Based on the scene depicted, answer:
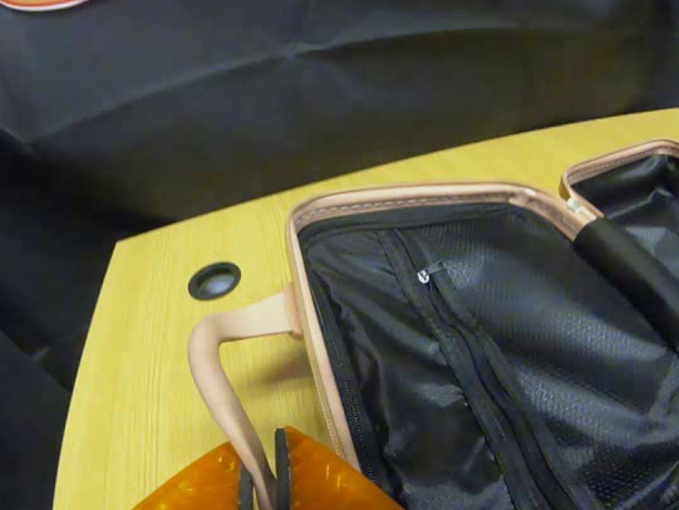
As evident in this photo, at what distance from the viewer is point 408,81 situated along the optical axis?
40.5 cm

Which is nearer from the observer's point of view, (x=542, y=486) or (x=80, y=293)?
(x=542, y=486)

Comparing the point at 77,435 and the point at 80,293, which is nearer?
the point at 77,435

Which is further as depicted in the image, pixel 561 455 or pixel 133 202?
pixel 133 202

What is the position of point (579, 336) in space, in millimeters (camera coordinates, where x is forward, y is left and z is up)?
(196, -141, -50)

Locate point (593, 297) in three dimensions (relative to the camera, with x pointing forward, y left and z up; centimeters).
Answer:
(21.9, -16.6, -2.8)

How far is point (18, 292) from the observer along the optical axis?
397 millimetres

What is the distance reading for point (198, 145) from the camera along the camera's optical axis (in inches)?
15.20

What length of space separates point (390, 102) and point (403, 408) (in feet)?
1.215

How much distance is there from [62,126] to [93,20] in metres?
0.131

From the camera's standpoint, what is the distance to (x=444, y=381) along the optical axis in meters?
0.185

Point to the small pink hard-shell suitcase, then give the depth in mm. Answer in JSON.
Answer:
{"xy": [561, 362], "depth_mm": 186}

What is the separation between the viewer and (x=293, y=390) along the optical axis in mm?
227

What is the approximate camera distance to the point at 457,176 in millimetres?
439

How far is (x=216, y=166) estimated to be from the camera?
40.9cm

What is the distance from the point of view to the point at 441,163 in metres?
0.464

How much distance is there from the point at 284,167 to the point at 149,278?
20.2 cm

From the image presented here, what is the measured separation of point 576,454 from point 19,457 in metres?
0.609

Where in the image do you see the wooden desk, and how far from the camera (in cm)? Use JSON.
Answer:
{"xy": [147, 374], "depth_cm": 25.3}
